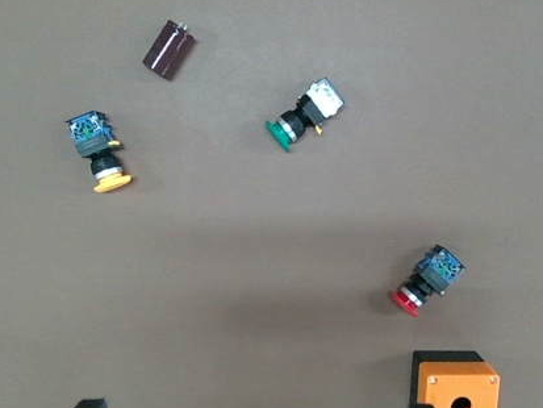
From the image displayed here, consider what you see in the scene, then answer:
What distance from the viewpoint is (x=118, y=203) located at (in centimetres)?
56.1

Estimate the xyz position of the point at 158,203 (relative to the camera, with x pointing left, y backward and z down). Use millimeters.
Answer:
(122, -559, 0)

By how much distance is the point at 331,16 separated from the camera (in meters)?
0.53

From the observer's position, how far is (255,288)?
567 millimetres

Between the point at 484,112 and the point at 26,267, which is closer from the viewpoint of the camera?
the point at 484,112

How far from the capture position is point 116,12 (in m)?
0.54

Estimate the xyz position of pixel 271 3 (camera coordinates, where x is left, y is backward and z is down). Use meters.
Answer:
(-0.001, -0.528, -0.204)

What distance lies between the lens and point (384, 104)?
0.54 m

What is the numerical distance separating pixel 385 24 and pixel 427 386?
0.38 metres

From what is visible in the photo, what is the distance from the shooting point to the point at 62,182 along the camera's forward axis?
56.0 cm

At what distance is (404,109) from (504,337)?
0.28 metres

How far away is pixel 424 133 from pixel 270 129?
0.16m

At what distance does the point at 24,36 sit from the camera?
54.1 cm

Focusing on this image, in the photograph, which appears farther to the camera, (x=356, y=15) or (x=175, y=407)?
(x=175, y=407)

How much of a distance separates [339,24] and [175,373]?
42.4cm

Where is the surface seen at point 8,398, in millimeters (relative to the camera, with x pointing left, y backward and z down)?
(307, -594, 227)

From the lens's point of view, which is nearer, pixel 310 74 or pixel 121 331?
pixel 310 74

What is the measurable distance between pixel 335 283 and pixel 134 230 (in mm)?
229

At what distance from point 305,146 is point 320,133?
0.02 meters

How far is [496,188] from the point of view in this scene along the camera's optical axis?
1.785 feet

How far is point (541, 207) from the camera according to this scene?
545 millimetres
